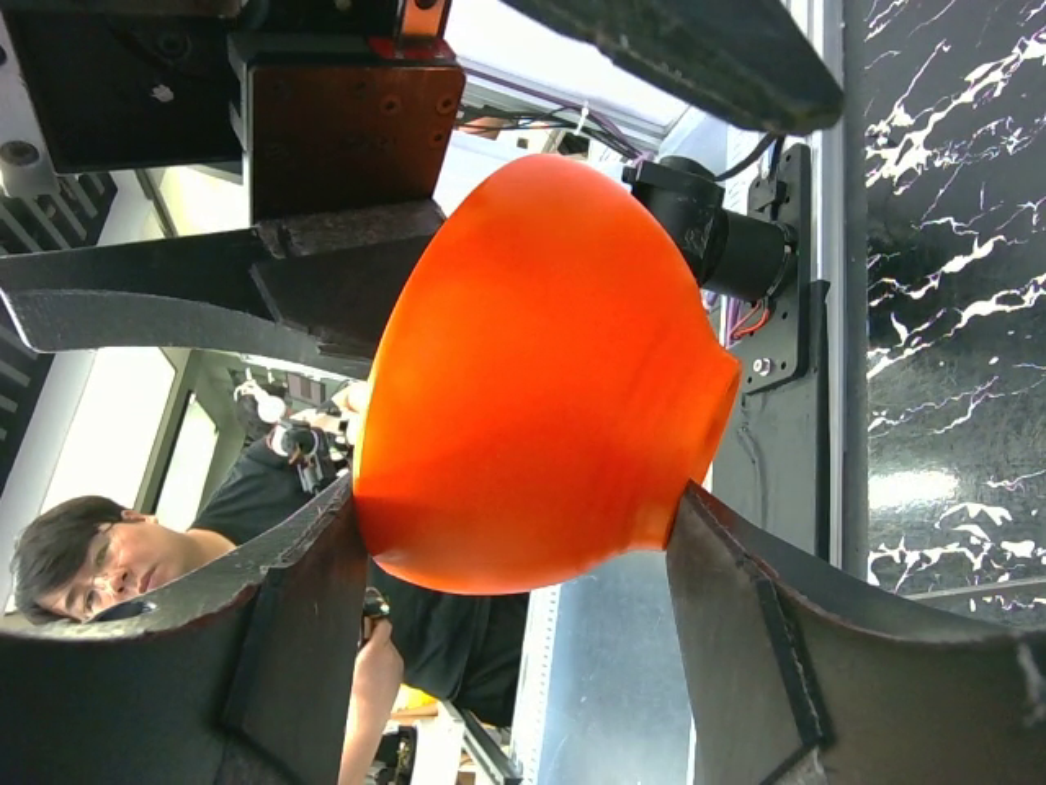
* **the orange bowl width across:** 7 centimeters
